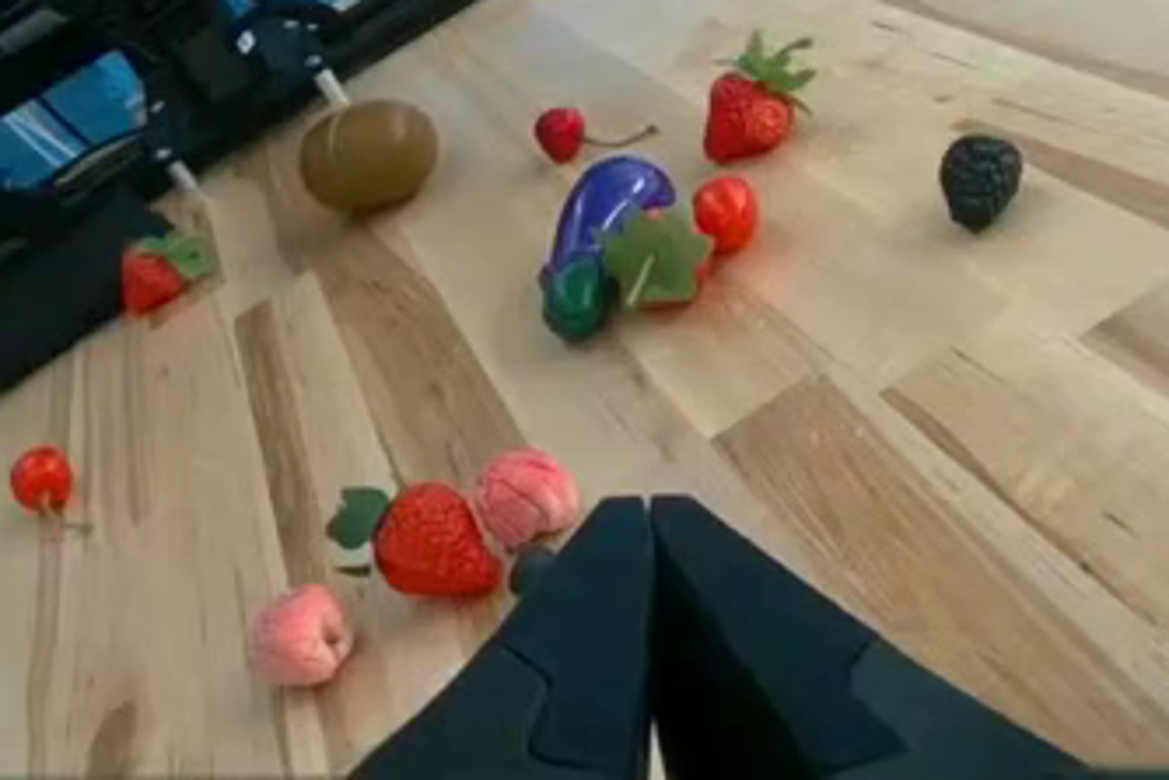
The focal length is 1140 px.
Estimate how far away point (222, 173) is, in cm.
68.9
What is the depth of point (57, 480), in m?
0.458
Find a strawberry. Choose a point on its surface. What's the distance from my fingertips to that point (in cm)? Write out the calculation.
Where the fingertips would meet: at (656, 545), depth ≈ 10.9 cm
Strawberry: at (432, 554), depth ≈ 31.4 cm
Forward = object depth − fingertip depth = 31.4 − 10.9 = 20.5 cm
Right of the fingertips ≈ -4.2 cm
Down from the fingertips ≈ 3.7 cm
Distance = √(forward² + right² + down²) = √(20.5² + (-4.2)² + 3.7²) = 21.3 cm
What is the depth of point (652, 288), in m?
0.363
